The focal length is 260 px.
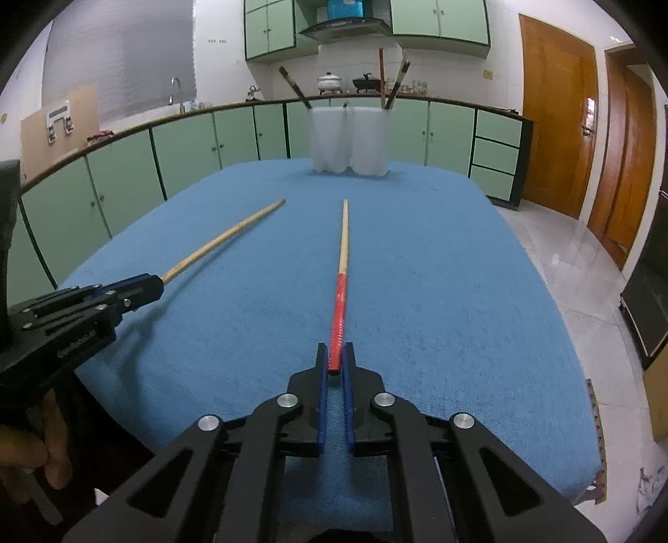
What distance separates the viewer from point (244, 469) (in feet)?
0.147

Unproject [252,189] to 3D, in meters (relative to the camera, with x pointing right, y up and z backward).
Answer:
(-0.134, 0.156, -0.387)

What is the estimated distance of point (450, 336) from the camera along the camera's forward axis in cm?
14.6

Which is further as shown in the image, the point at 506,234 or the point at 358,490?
the point at 506,234

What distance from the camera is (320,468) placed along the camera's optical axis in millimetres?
91

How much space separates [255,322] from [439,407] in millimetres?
121

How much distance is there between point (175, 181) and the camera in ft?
4.247

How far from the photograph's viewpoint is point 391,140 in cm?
179.8

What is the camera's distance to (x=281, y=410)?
0.070m

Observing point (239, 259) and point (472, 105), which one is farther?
point (472, 105)

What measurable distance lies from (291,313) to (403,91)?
2.249 meters

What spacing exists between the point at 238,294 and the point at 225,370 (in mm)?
67

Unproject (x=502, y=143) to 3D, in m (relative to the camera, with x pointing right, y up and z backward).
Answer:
(1.262, 1.053, -1.397)

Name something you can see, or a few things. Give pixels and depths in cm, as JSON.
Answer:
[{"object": "holders", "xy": [349, 140], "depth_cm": 39.6}, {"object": "red-handled chopstick", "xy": [341, 267], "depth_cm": 19.2}, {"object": "plain wooden chopstick", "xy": [226, 236], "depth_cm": 23.7}, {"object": "cloth", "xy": [459, 293], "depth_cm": 17.6}]

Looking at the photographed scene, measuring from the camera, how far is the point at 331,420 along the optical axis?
0.356ft

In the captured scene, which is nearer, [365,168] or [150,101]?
[365,168]

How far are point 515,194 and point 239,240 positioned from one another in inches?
84.23

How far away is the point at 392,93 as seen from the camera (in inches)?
12.34
